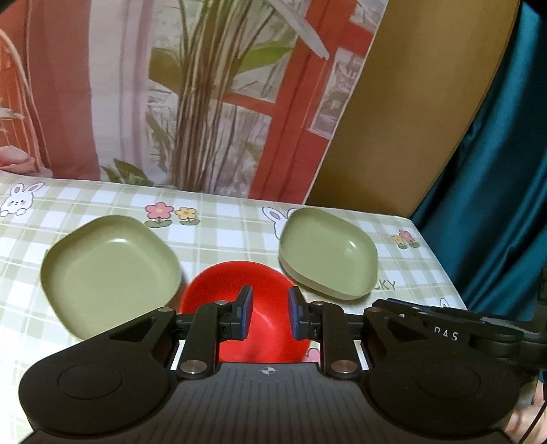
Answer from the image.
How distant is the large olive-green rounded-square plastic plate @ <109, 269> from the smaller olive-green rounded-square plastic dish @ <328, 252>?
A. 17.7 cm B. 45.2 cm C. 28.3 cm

C. 28.3 cm

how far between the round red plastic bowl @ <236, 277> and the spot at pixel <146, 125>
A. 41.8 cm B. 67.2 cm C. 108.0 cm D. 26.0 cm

D. 26.0 cm

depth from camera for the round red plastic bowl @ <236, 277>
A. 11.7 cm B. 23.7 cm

B. 23.7 cm

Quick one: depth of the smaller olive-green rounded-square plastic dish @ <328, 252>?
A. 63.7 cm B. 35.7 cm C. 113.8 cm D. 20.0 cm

B. 35.7 cm

